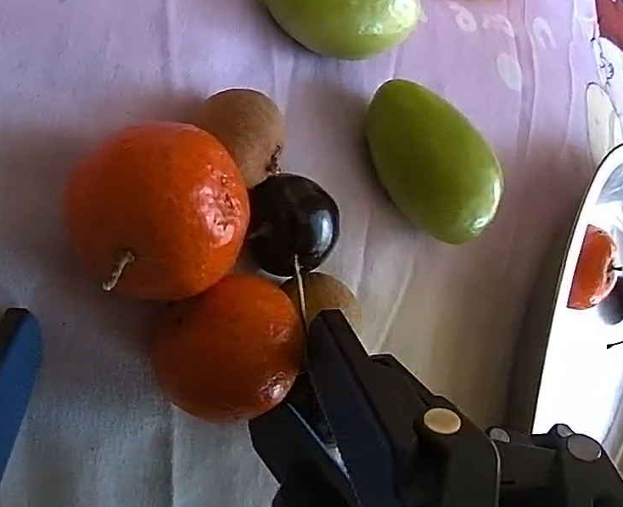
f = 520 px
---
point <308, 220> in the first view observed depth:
135 millimetres
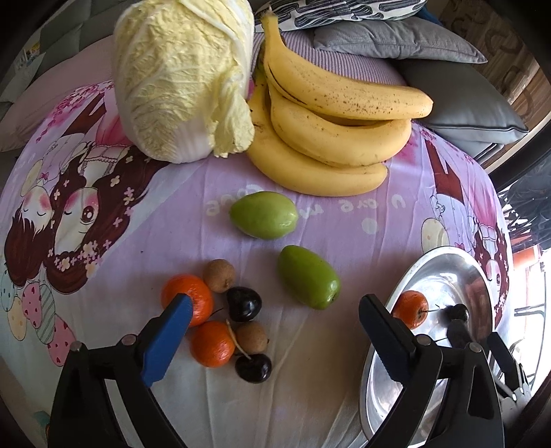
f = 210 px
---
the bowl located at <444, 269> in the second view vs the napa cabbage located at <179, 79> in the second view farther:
the bowl
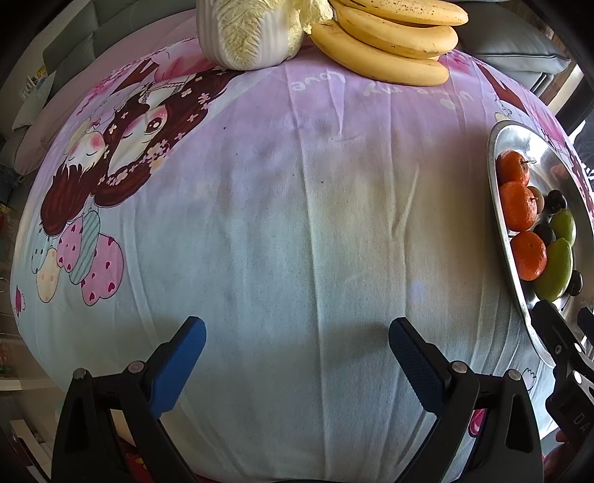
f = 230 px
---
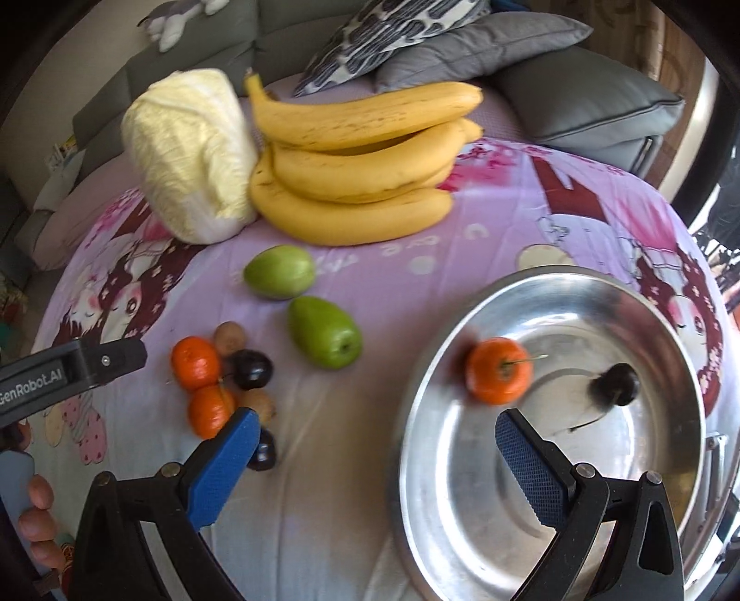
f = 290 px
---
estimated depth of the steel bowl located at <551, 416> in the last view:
146 millimetres
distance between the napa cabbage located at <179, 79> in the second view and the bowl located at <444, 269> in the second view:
291 millimetres
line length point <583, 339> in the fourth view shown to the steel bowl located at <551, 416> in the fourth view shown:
62 millimetres
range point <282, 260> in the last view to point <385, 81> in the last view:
411 millimetres
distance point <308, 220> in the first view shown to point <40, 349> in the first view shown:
74 millimetres
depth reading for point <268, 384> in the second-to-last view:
114 millimetres
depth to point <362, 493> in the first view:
87 millimetres
